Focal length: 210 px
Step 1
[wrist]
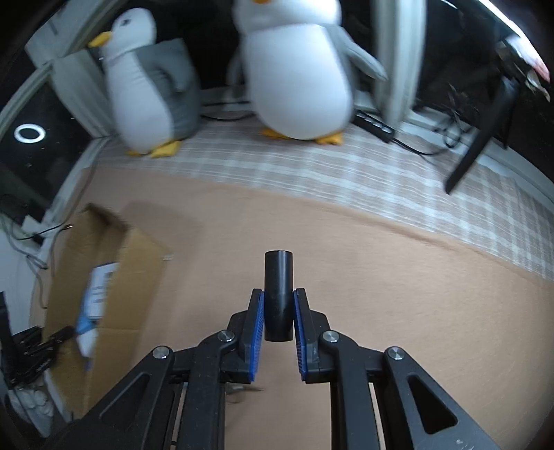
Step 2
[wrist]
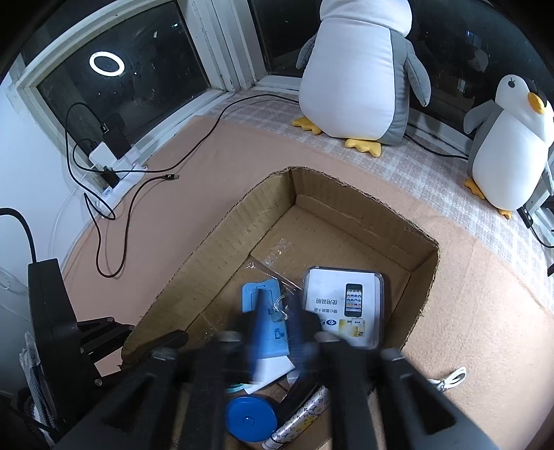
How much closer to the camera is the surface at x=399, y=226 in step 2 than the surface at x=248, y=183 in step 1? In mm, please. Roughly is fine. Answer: 76 mm.
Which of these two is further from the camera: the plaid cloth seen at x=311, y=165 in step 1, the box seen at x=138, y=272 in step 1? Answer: The plaid cloth.
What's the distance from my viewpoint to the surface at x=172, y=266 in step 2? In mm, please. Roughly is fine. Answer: 247 mm.
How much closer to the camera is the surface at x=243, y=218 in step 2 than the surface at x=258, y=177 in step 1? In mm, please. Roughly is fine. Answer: 37 mm.
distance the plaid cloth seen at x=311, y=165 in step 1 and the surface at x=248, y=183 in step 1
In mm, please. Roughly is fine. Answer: 75 mm.
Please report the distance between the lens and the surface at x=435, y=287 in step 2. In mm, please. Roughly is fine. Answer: 178 mm.
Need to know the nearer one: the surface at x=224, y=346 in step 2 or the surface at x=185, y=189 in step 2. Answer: The surface at x=224, y=346 in step 2.
